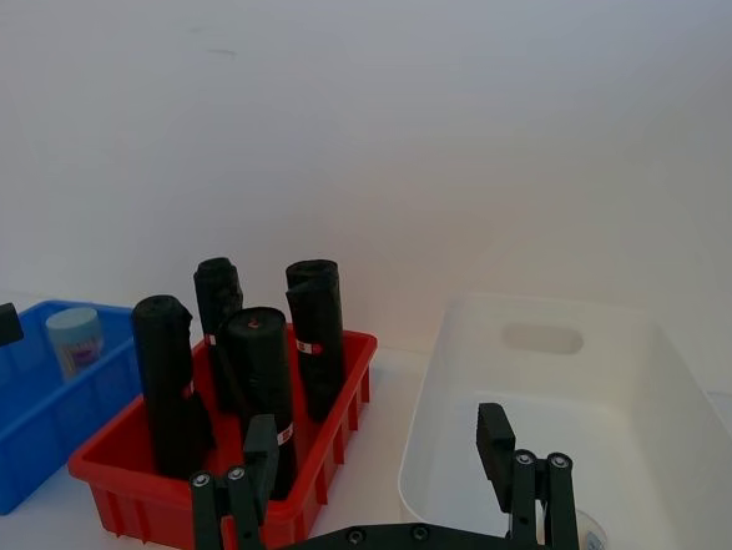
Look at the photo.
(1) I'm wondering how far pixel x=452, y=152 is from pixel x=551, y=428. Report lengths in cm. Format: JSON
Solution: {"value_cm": 29}
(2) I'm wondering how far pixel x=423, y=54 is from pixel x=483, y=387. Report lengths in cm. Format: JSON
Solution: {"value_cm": 34}
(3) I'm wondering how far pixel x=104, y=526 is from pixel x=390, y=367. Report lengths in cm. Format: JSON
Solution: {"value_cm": 32}
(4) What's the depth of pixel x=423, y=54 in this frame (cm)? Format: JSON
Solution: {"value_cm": 48}
